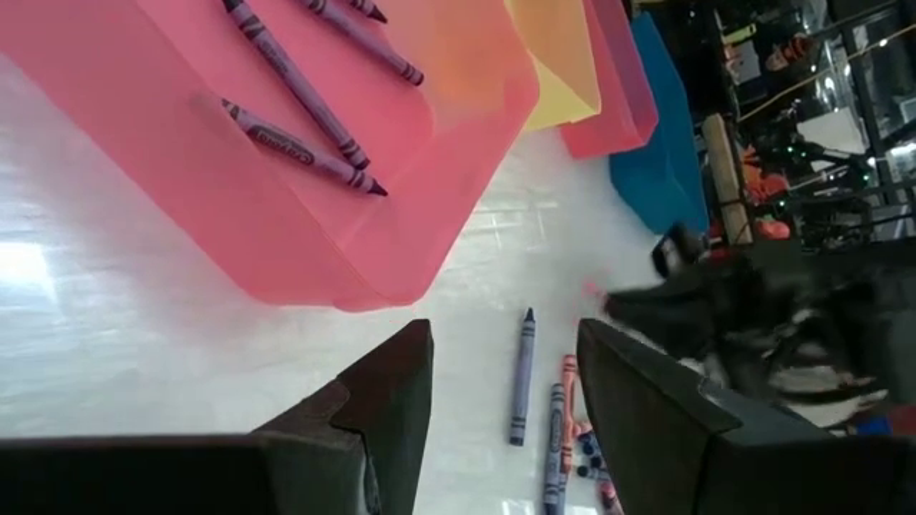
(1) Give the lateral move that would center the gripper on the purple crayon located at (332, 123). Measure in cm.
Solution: left: 6.8 cm
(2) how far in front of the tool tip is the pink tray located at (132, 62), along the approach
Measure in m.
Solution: 0.019 m
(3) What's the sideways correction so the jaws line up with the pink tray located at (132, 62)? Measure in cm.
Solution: left: 8.7 cm
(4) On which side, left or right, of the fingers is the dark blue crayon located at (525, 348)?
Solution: right
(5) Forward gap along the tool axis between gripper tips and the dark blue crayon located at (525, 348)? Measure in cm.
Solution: 17.9 cm
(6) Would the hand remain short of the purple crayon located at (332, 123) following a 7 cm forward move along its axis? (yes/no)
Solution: yes
